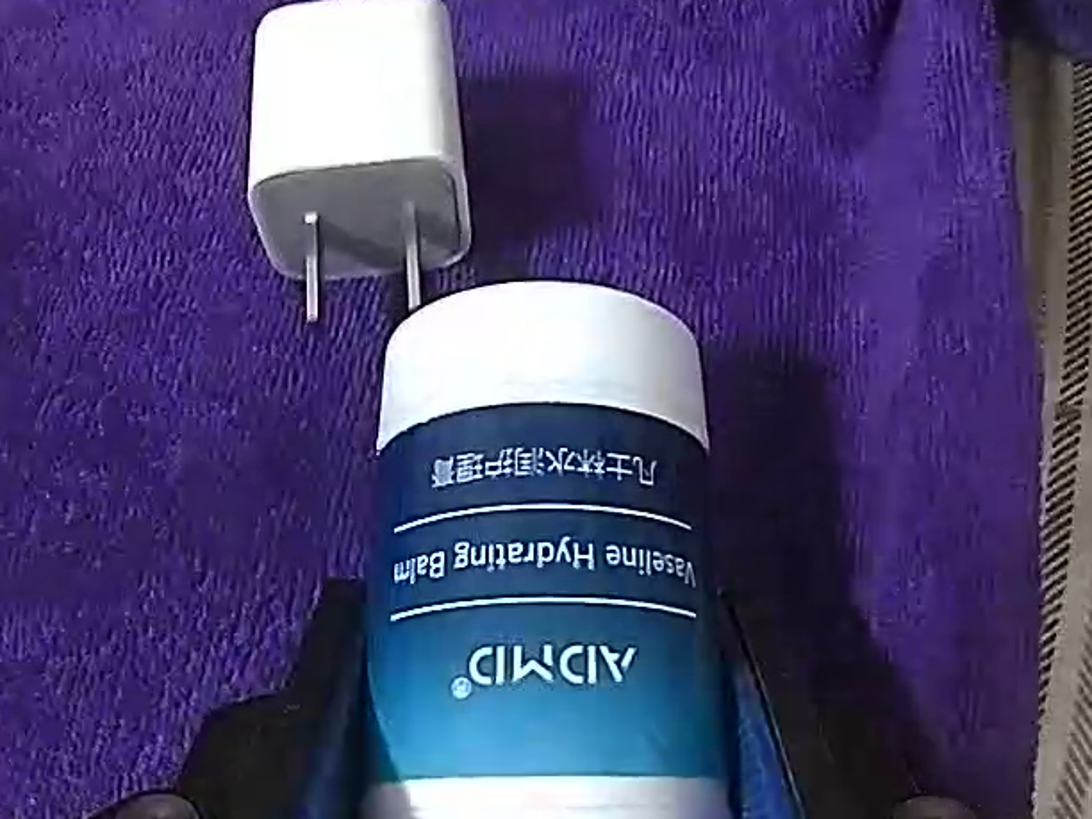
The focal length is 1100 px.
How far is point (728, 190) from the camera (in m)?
0.155
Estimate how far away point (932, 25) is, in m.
0.136
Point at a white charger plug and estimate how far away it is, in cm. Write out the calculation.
Position in the image: (350, 106)
Edges: (251, 168), (462, 145)
Size in pixels = √((462 − 251)² + (168 − 145)²) = 212 px
Actual size ≈ 2.6 cm
Distance from the camera = focal length × actual size ÷ size in pixels = 1100 × 2.6 ÷ 212 = 13.5 cm
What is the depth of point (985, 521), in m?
0.103
